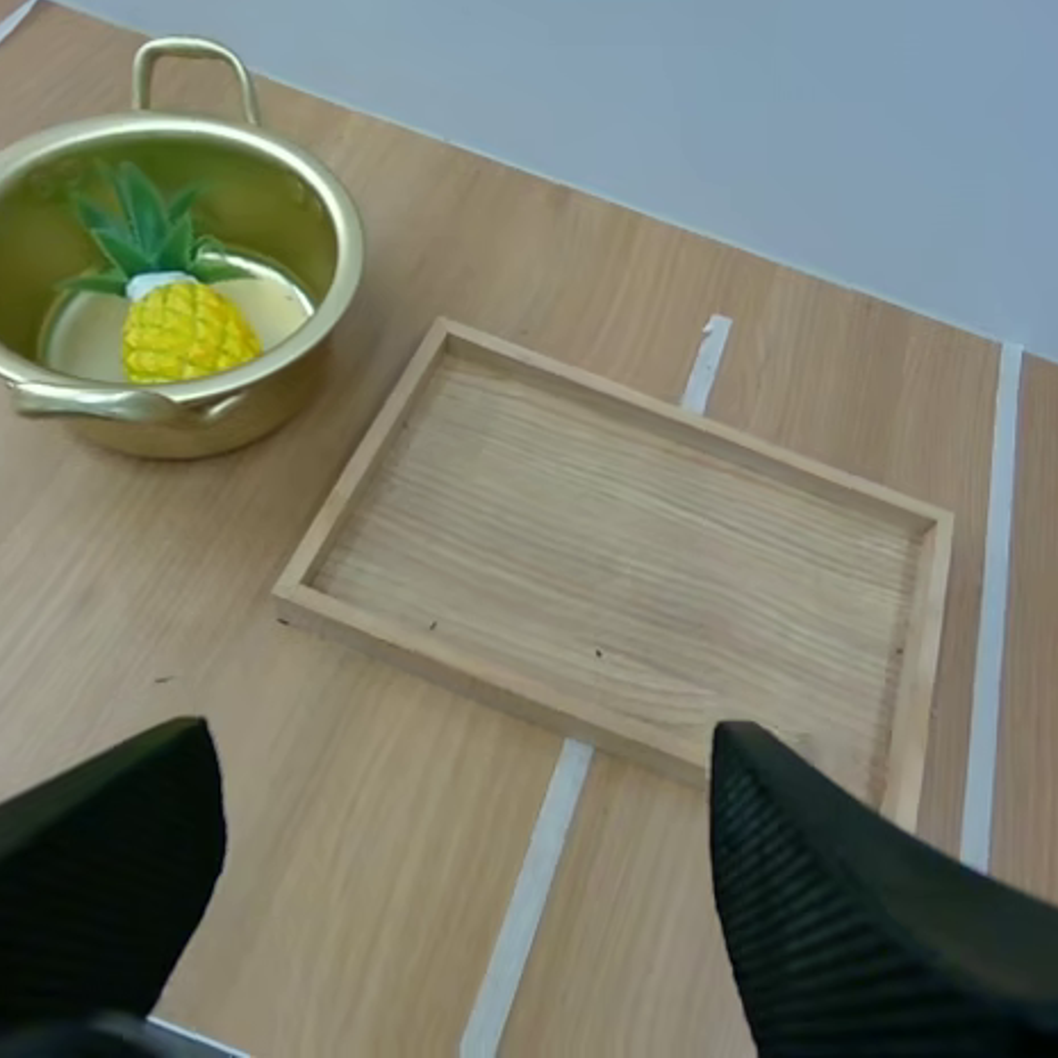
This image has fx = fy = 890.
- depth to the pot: 37.0 cm.
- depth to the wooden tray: 38.5 cm.
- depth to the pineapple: 35.4 cm.
